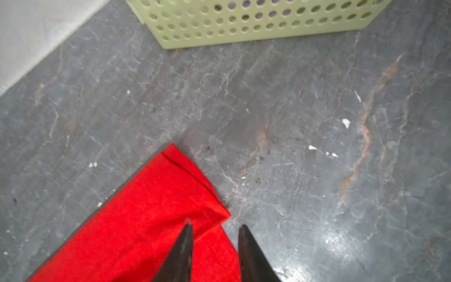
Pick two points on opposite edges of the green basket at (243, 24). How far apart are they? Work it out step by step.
Real size ≈ 26.6 cm
Opposite edges: (146, 24), (367, 24)
Size in the image = 367 − 146 = 221 px
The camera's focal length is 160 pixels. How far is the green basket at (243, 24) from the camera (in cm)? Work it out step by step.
Distance from the camera = focal length × real size / size in the image = 160 × 26.6 / 221 = 19.3 cm
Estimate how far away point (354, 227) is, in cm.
16.4
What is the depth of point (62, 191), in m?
0.224
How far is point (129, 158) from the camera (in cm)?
21.7
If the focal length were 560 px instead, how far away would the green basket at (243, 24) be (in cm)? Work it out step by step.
Distance from the camera = focal length × real size / size in the image = 560 × 26.6 / 221 = 67.4 cm
